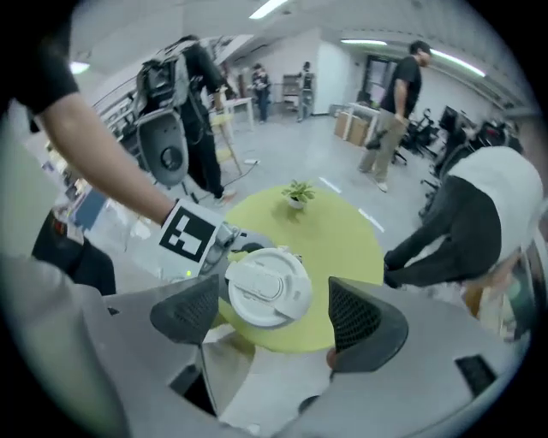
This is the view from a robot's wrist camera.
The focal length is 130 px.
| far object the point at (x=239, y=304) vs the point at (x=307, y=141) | point at (x=307, y=141) |
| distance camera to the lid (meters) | 0.12 |
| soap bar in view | No. |
